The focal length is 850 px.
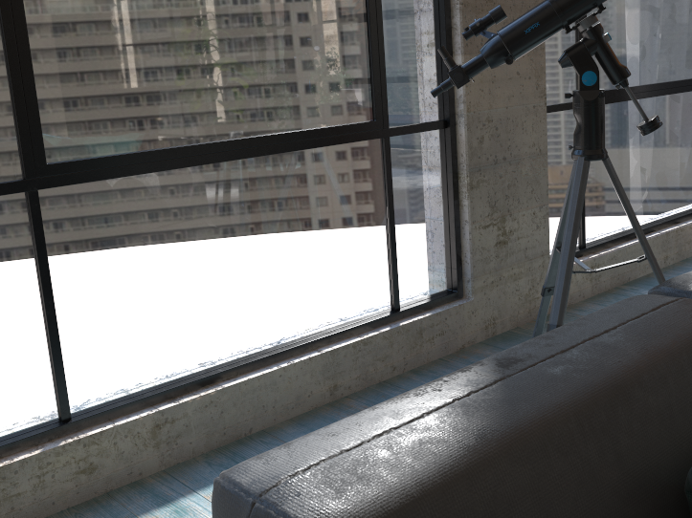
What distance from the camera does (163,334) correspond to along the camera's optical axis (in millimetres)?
2375

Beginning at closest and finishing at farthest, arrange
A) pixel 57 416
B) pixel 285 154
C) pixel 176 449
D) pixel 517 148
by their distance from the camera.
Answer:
pixel 57 416 → pixel 176 449 → pixel 285 154 → pixel 517 148

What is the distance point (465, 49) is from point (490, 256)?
759 millimetres

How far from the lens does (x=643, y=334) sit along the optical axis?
1.11 m

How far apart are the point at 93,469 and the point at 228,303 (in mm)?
574

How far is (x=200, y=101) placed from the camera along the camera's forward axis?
234cm

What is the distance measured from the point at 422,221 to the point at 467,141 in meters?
0.32

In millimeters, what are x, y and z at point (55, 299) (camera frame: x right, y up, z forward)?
(-724, -100, 2169)

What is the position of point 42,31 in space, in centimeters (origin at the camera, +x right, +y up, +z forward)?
(-72, 55, 205)

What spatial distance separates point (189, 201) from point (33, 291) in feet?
1.55

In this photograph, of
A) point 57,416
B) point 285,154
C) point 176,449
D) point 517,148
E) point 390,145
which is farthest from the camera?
point 517,148

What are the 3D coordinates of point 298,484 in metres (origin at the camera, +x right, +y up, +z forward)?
(-0.04, -0.21, 0.80)

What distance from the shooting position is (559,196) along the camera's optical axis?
3.44 m

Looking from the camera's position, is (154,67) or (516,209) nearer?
(154,67)

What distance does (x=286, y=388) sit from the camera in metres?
2.58

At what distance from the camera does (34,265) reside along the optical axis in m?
2.12

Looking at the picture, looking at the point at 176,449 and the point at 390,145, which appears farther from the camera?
the point at 390,145

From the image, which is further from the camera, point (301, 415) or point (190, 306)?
point (301, 415)

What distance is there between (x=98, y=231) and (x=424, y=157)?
46.4 inches

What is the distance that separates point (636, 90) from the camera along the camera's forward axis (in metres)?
3.68

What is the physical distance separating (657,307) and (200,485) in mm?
1427

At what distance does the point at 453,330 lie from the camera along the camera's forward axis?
3026mm

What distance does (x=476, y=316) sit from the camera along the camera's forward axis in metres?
3.10
